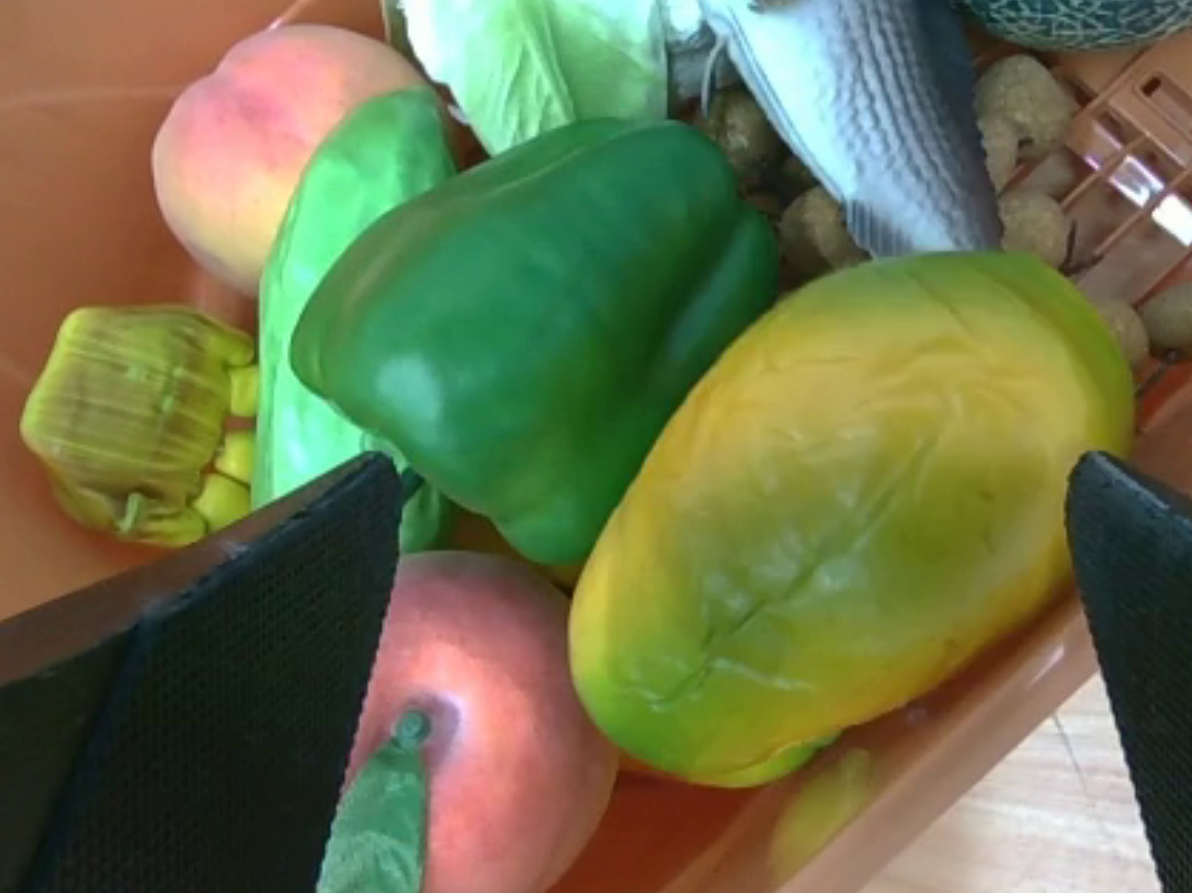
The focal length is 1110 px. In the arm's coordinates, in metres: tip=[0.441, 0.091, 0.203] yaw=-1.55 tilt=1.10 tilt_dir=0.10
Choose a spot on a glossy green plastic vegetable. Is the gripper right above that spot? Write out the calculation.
Glossy green plastic vegetable: at (531, 315)
Where the gripper would land: (752, 491)
Gap right in the image ≈ -0.041 m
Gap up in the image ≈ 0.032 m
Image right, in the arm's axes = (cos(yaw), sin(yaw)) = (cos(-1.55), sin(-1.55)) = (0.021, -1.000)
Image up, in the arm's axes = (-sin(yaw), cos(yaw)) = (1.000, 0.021)
Move = gap right · image right + gap up · image up = -0.041 · (0.021, -1.000) + 0.032 · (1.000, 0.021) = (0.031, 0.042) m
Goal = tip + move = (0.441, 0.091) + (0.031, 0.042) = (0.472, 0.133) m
Distance to move = √(0.031² + 0.042²) = 0.052 m
Lined up (within 0.02 m)? 0.052 ≥ 0.02, so no
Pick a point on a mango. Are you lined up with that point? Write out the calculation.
Mango: at (842, 520)
Where the gripper would land: (752, 491)
Gap right in the image ≈ 0.014 m
Gap up in the image ≈ -0.005 m
Image right, in the arm's axes = (cos(yaw), sin(yaw)) = (cos(-1.55), sin(-1.55)) = (0.021, -1.000)
Image up, in the arm's axes = (-sin(yaw), cos(yaw)) = (1.000, 0.021)
Move = gap right · image right + gap up · image up = 0.014 · (0.021, -1.000) + (-0.005) · (1.000, 0.021) = (-0.005, -0.014) m
Goal = tip + move = (0.441, 0.091) + (-0.005, -0.014) = (0.436, 0.077) m
Distance to move = √((-0.005)² + (-0.014)²) = 0.015 m
Lined up (within 0.02 m)? 0.015 < 0.02, so yes
